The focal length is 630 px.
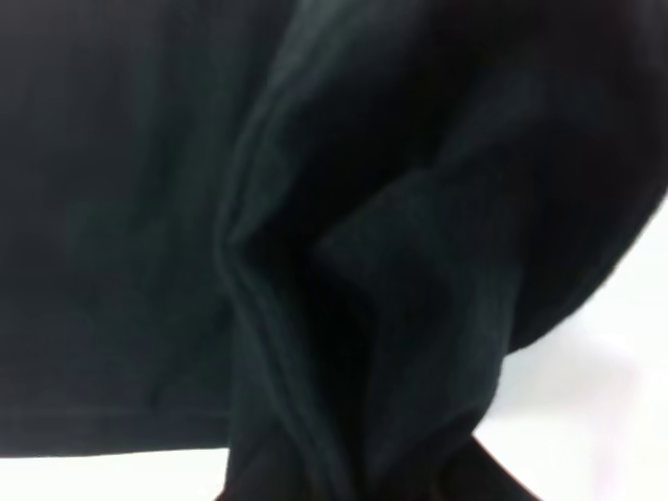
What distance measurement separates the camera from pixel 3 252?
0.205 meters

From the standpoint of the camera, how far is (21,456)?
8.87 inches

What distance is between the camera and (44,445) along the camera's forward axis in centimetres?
22.4
